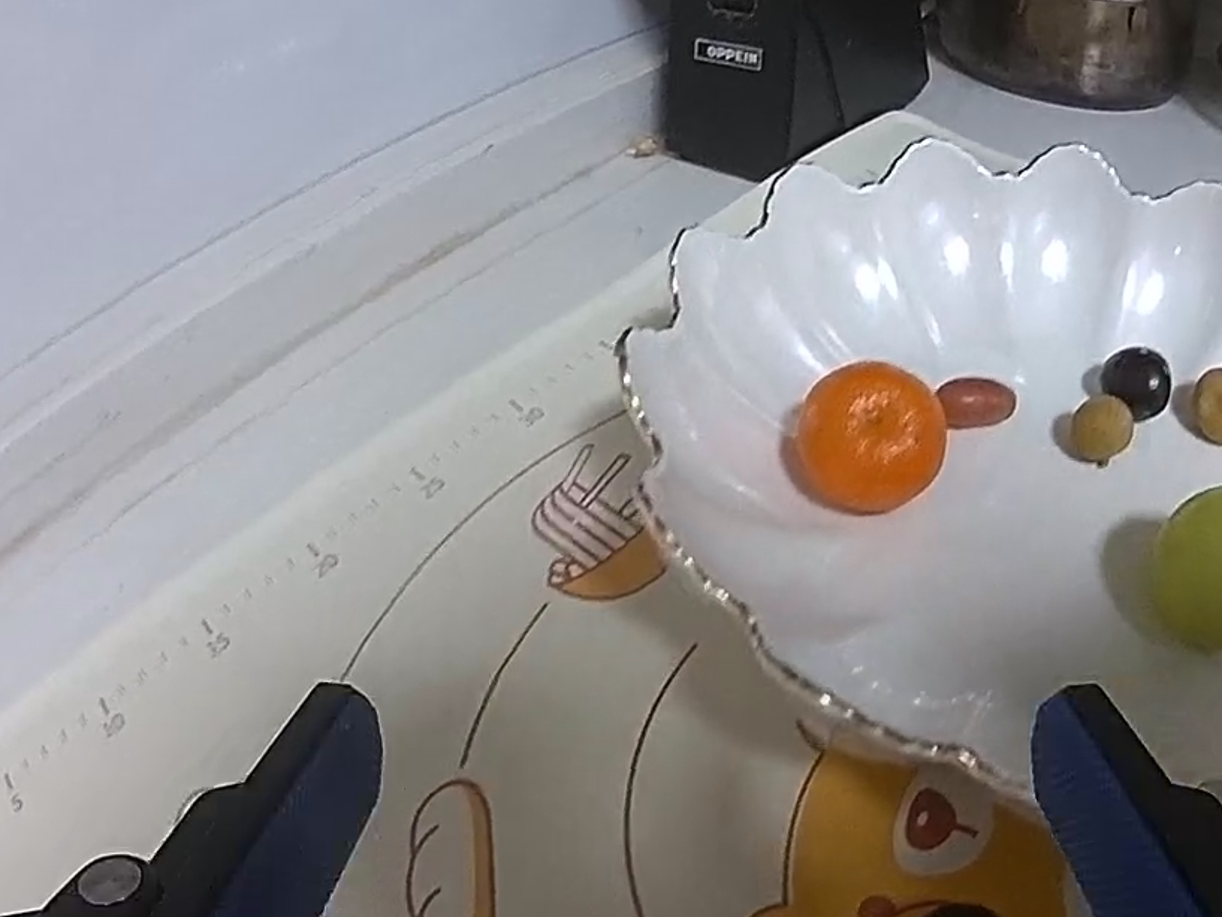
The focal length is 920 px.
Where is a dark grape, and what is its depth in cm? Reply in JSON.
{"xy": [1135, 379], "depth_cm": 31.2}
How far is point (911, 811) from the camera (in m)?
0.231
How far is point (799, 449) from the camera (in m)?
0.290
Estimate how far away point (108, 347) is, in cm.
33.3
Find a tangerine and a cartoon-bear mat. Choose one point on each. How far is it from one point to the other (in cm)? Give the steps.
Tangerine: at (868, 434), depth ≈ 27.8 cm
Cartoon-bear mat: at (476, 729), depth ≈ 25.7 cm
Offset across the image ≈ 14.6 cm
Depth offset = 27.8 − 25.7 = 2.1 cm
Total distance = √(offset across the image² + depth offset²) = √(14.6² + 2.1²) = 14.8 cm
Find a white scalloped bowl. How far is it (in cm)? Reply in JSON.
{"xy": [1016, 235], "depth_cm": 35.6}
